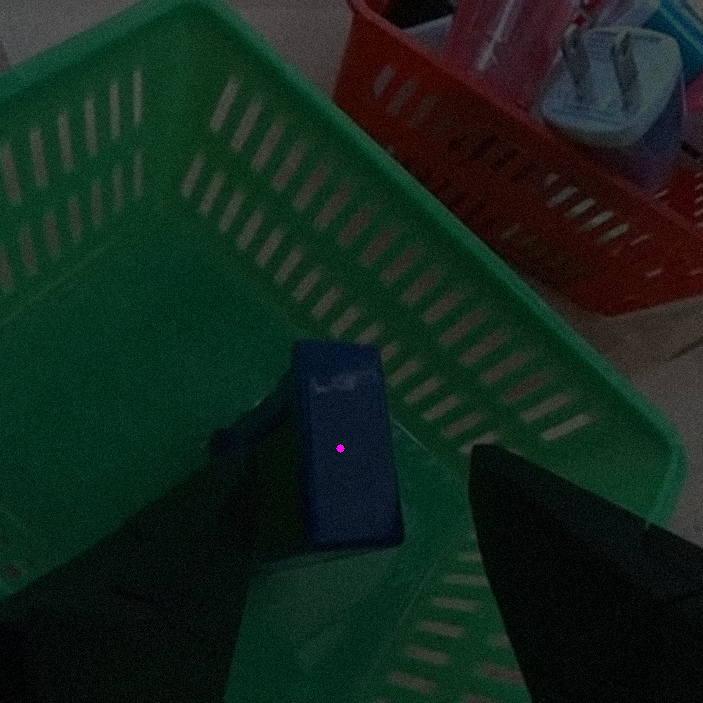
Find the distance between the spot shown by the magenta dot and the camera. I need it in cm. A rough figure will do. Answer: 10 cm.
